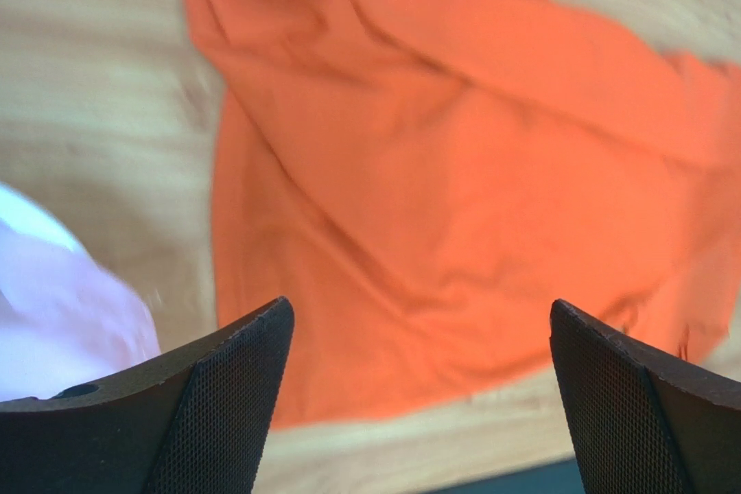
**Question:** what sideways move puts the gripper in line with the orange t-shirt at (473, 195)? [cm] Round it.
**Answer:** right by 4 centimeters

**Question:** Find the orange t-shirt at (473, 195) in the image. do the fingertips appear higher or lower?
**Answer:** lower

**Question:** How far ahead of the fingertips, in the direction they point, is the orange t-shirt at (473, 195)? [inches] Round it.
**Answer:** 7 inches

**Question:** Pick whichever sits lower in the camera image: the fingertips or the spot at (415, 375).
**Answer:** the spot at (415, 375)

